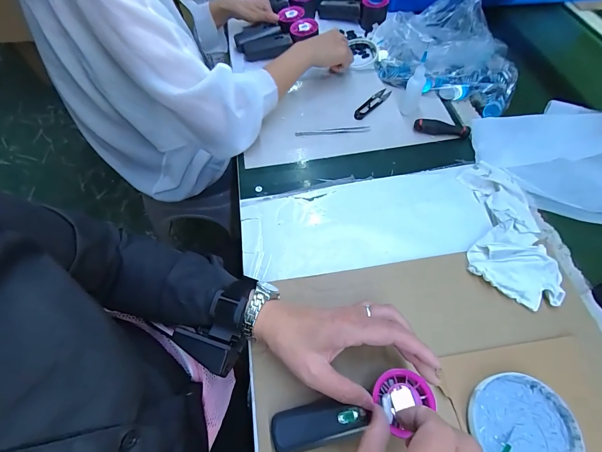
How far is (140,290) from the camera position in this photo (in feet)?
1.06

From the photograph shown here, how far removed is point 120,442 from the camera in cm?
18.8

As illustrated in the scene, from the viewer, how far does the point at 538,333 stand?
0.37 m

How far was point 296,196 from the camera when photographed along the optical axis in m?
0.48

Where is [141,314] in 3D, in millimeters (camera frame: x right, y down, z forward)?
(-169, 93, 329)

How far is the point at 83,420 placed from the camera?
0.17m

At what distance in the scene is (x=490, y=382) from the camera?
0.33 metres

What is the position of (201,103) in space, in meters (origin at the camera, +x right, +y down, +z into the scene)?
(-0.146, -0.181, 0.458)

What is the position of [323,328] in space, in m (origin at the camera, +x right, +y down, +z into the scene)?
(0.021, 0.096, 0.289)

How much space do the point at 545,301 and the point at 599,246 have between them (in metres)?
0.13

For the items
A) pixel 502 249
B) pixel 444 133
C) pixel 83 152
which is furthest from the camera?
pixel 83 152

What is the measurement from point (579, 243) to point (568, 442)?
10.04 inches

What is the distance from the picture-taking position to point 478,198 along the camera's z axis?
0.48 m

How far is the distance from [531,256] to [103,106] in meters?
0.70

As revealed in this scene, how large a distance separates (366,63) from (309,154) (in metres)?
0.28

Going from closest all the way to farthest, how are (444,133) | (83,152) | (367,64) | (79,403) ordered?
(79,403), (444,133), (367,64), (83,152)

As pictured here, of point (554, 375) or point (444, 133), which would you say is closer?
point (554, 375)

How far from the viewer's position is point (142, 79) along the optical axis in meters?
0.45

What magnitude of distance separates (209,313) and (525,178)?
498 millimetres

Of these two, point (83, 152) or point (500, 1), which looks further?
point (83, 152)

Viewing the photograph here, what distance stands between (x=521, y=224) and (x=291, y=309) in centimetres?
35.0

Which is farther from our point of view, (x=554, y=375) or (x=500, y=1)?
(x=500, y=1)

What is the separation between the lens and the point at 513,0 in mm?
782
